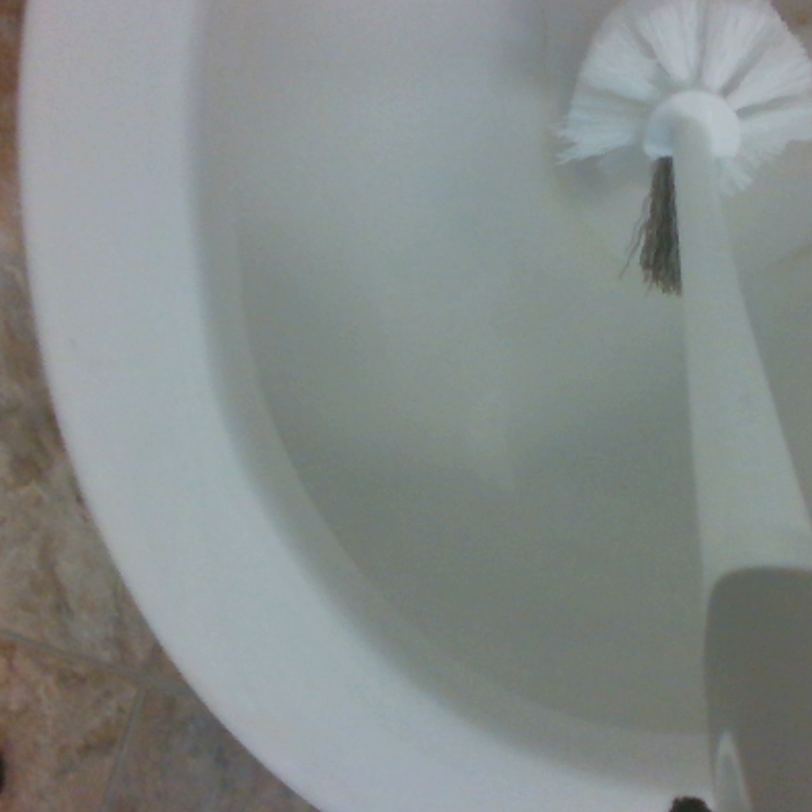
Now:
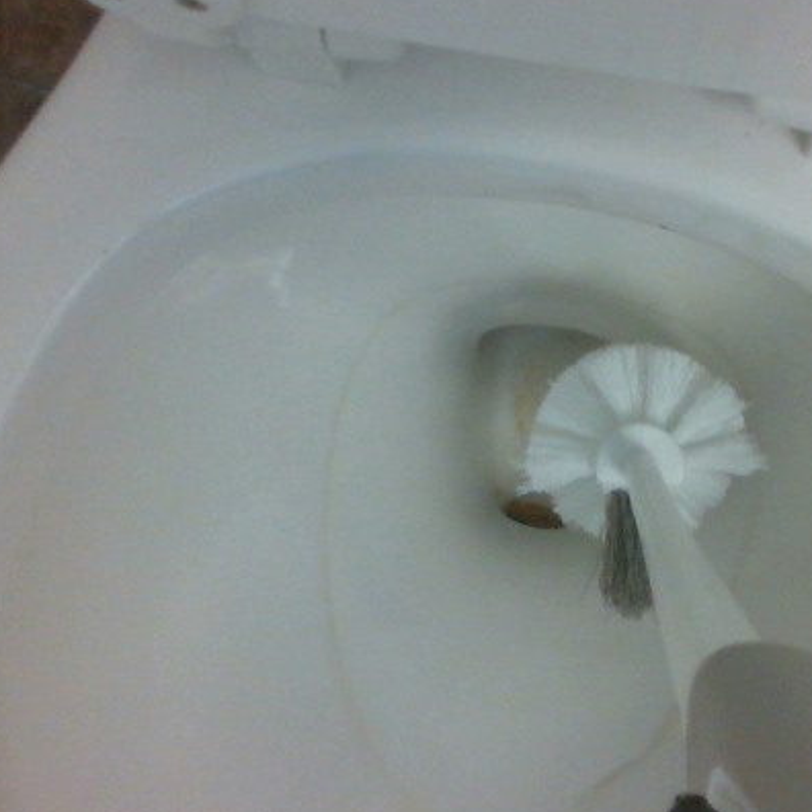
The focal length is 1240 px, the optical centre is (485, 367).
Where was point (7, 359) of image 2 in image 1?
out of view
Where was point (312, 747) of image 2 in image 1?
[511, 162]
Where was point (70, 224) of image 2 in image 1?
out of view
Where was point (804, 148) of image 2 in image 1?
out of view
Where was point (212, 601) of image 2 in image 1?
out of view
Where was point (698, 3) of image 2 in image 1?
out of view
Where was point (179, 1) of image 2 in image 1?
out of view
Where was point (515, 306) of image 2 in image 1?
out of view
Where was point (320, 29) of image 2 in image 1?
out of view
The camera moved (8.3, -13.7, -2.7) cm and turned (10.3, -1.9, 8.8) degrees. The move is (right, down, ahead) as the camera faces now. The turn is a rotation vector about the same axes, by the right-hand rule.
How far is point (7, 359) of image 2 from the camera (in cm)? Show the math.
Match in image 1: out of view, so can't triangulate
Depth ≈ 32.6 cm
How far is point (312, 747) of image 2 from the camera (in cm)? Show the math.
Match in image 1: (511, 162)
Lens distortion: small
Corrected for the turn = (511, 162) rotated by (-10.3, 1.9, -8.8) degrees = (537, 381)
Disparity in y = 381 - 747 = -366 px
Pixels from centre = 381 - 367 = 14 px
Depth = (focal length · move down - pixels from centre · move ahead) / disparity = (1240 · (-13.7) - 14 · (-2.7)) / (-366) = (-16988 - (-37.8)) / (-366) = -16950.2 / (-366) = 46.3 cm
